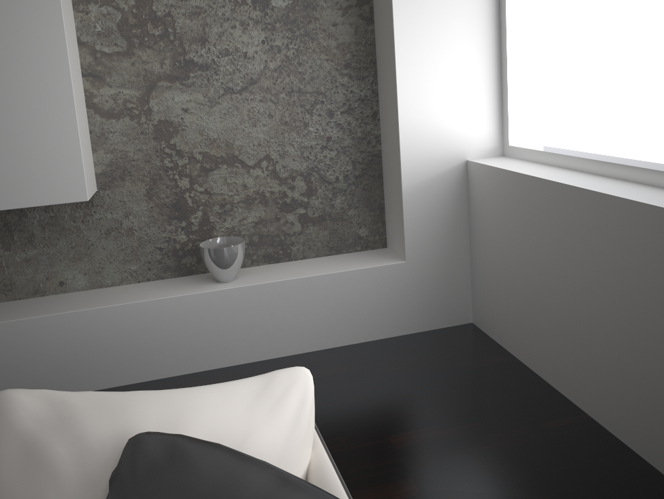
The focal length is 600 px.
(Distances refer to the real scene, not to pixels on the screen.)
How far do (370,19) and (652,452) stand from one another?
2.22 meters

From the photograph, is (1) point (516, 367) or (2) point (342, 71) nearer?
(1) point (516, 367)

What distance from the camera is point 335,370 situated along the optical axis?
112 inches

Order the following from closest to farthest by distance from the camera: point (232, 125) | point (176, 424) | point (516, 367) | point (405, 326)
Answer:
point (176, 424) → point (516, 367) → point (232, 125) → point (405, 326)

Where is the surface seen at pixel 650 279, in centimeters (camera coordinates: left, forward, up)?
(-100, 189, -9)

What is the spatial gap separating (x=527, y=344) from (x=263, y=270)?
1.31m

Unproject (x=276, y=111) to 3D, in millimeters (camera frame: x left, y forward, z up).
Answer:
(283, 2961, 697)

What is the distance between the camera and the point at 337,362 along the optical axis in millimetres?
2901

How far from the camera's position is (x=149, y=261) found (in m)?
3.00

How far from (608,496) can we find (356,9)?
233 cm

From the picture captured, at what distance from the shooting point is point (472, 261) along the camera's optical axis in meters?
3.10

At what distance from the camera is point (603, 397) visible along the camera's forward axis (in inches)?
88.0

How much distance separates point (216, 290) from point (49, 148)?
0.96 m

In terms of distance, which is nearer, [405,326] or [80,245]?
[80,245]

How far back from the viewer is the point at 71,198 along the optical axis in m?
2.57

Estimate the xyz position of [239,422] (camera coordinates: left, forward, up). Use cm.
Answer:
(16, 104, -29)

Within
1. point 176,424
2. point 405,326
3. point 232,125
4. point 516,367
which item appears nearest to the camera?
point 176,424

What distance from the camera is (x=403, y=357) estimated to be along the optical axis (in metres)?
2.90

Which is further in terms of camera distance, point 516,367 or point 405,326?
point 405,326

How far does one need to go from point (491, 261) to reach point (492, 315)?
0.27 metres

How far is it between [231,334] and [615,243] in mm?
1742

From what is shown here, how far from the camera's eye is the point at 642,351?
199 cm

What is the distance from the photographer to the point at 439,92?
2.86 m
